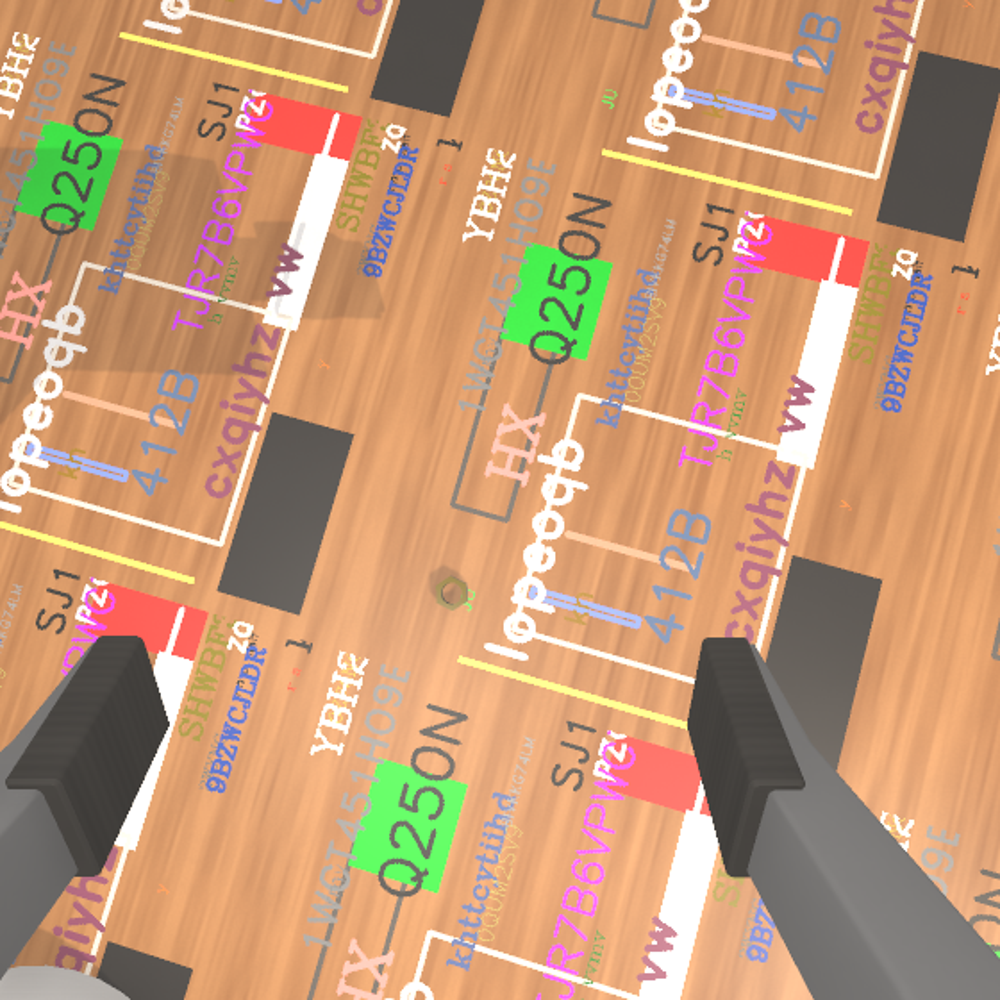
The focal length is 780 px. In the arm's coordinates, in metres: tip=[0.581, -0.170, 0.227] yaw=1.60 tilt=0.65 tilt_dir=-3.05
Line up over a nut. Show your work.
Nut: pixel (440, 593)
Where the gripper would land if it went straight down: (487, 621)
Offset right in the picture ≈ -0.015 m
Offset up in the picture ≈ 0.009 m
Picture right, in the arm's axes = (cos(yaw), sin(yaw)) = (cos(1.60), sin(1.60)) = (-0.029, 1.000)
Picture up, in the arm's axes = (-sin(yaw), cos(yaw)) = (-1.000, -0.029)
Move = offset right × picture right + offset up × picture up = -0.015 × (-0.029, 1.000) + 0.009 × (-1.000, -0.029) = (-0.009, -0.015) m
Goal = tip + move = (0.581, -0.170) + (-0.009, -0.015) = (0.572, -0.185) m
Length of the move = √((-0.009)² + (-0.015)²) = 0.017 m
Lined up before the move (within 0.02 m)? 0.017 < 0.02, so yes
